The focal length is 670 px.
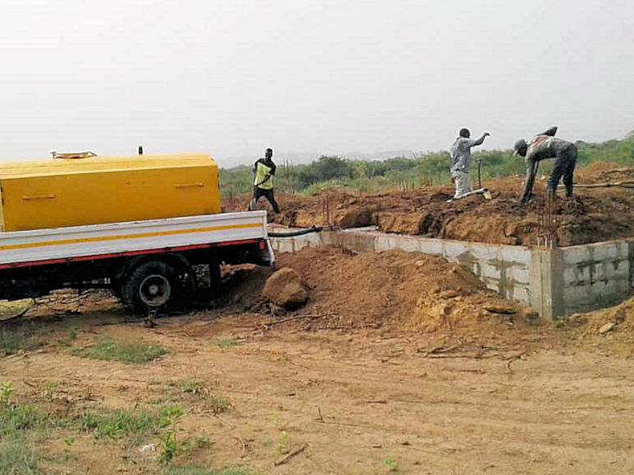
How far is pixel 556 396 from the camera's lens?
6035 mm

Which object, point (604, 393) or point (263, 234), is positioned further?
point (263, 234)

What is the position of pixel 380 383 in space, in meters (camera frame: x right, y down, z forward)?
(0.61, 1.40, 6.46)

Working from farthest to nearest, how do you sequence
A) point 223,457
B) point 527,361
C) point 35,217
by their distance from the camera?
1. point 35,217
2. point 527,361
3. point 223,457

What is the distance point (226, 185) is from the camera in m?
31.3

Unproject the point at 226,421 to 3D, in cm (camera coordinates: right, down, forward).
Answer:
(-74, 151, 549)

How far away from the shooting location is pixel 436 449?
4.87 m

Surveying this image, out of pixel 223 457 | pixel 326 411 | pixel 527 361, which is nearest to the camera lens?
pixel 223 457

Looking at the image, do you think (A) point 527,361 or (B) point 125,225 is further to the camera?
(B) point 125,225

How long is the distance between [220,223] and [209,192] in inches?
25.9

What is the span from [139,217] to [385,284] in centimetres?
376

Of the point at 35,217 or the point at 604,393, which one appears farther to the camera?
the point at 35,217

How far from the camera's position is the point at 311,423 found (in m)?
5.43

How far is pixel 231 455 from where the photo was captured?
4.80m

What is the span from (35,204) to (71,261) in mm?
960

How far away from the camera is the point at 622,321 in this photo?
7.85 m

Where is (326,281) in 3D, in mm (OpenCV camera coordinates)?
(139, 661, 10116)

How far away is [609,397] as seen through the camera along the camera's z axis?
5.97 metres

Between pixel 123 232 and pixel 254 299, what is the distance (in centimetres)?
222

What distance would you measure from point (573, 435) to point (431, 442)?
107cm

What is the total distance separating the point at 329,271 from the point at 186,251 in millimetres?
2192

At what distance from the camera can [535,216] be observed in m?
9.68

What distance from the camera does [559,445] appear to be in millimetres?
4913
